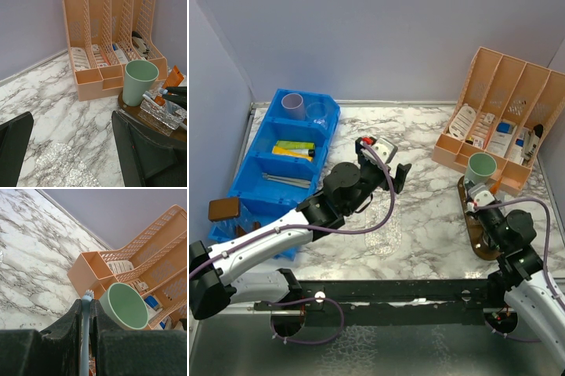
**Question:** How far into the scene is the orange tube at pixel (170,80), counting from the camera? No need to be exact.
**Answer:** about 380 mm

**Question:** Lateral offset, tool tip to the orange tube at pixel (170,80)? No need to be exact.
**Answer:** 239 mm right

